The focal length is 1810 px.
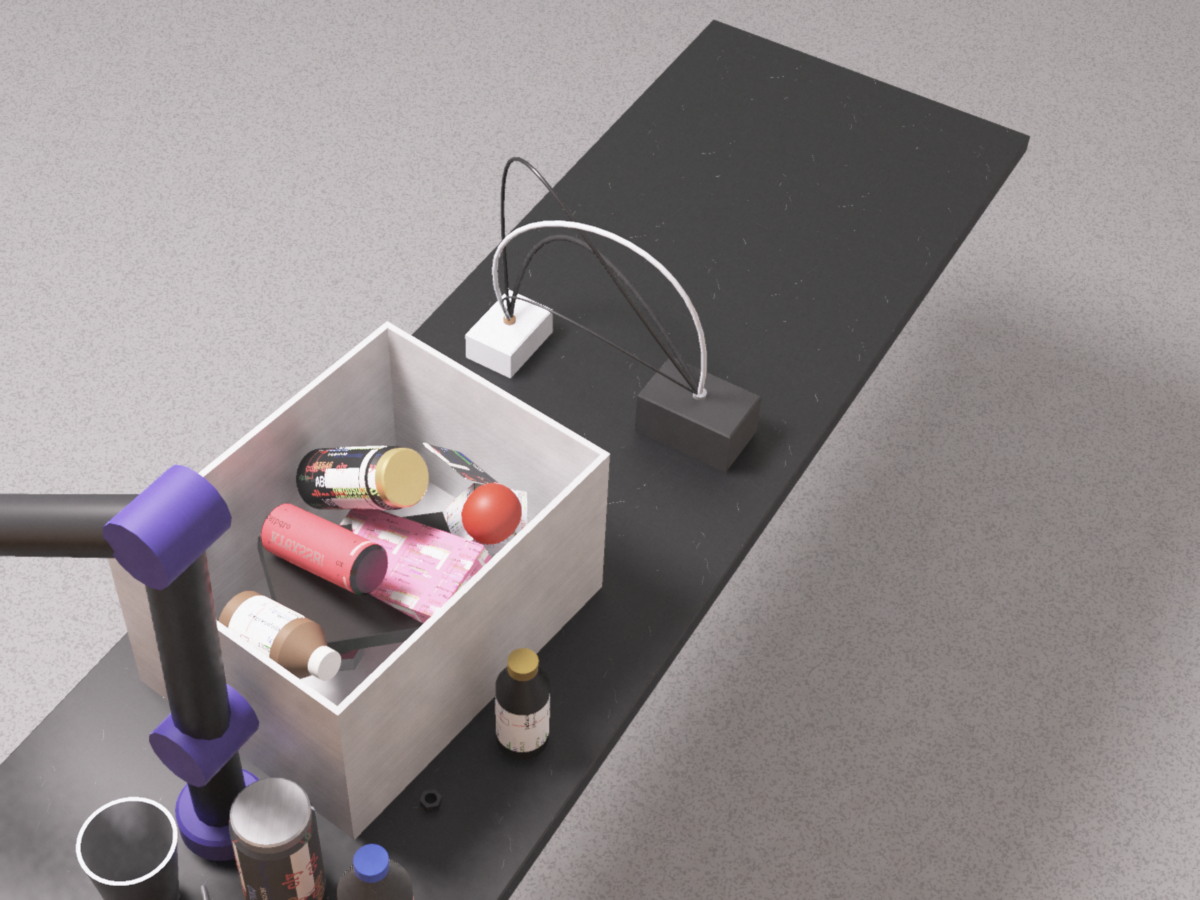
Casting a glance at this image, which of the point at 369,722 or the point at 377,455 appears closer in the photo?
the point at 369,722

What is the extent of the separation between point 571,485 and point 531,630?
0.18 metres

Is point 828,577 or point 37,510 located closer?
point 37,510

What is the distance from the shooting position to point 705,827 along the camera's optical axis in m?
2.79

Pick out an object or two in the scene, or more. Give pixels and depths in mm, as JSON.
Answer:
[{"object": "cup", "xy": [131, 851], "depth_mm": 1714}, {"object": "bottle", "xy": [281, 635], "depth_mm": 1706}]

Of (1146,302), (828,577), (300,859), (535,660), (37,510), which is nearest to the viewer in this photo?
(37,510)

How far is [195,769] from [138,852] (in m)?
0.15

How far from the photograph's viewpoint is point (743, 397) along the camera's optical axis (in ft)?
6.90

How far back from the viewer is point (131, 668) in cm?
189.9

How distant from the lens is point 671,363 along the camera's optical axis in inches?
84.07

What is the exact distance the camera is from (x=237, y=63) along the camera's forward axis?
4019 mm

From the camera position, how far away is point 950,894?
107.23 inches

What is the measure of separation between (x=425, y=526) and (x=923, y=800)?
1274mm

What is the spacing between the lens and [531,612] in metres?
1.86

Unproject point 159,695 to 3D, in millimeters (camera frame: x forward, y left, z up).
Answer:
(1878, 456, -254)

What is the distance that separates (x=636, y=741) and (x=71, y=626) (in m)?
0.95

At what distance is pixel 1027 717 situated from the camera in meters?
2.94

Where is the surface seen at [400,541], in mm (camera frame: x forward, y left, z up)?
(1862, 205, -94)
